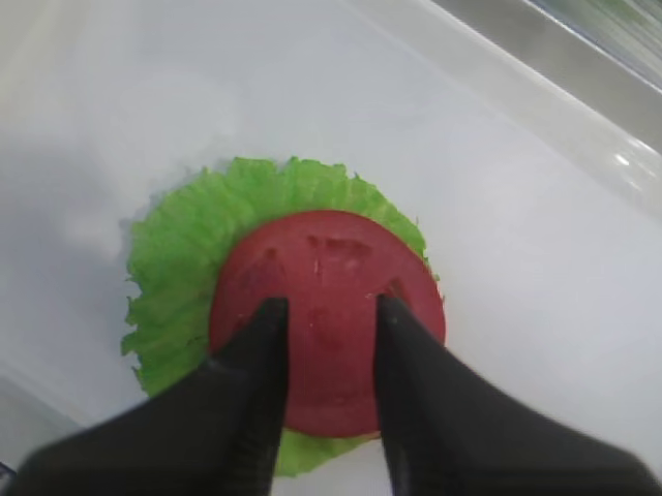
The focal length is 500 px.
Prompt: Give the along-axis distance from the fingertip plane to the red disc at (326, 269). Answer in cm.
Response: 5.8 cm from the fingertips.

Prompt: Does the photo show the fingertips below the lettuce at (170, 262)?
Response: Yes.

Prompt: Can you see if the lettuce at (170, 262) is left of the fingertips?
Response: Yes

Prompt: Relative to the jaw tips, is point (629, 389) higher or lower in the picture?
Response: Point (629, 389) is lower in the picture.

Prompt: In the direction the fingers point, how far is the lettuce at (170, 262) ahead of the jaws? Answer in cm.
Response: 6.7 cm along the approach axis.

